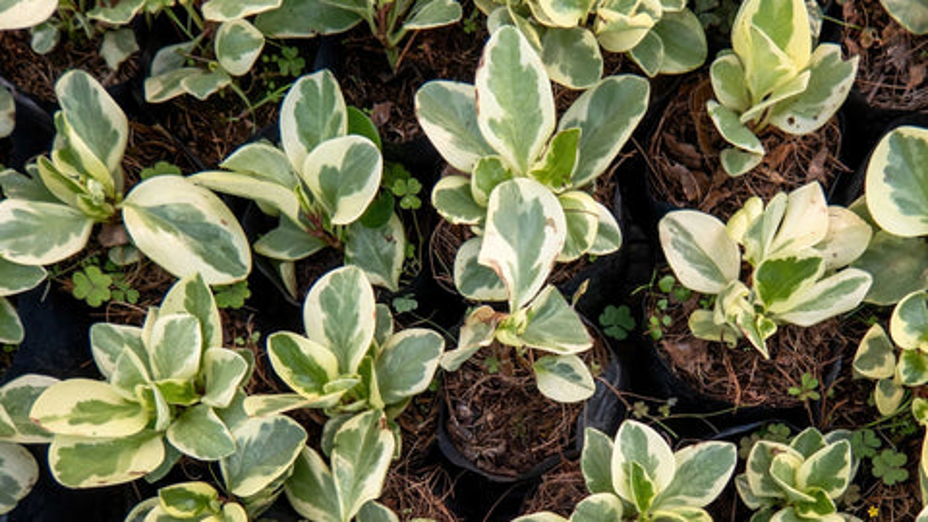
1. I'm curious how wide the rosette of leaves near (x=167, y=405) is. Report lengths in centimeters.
~13.0 centimetres.
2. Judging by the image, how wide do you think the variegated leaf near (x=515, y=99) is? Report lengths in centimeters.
~3.5 centimetres.
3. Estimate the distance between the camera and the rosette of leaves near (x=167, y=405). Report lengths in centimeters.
~61.2 centimetres.
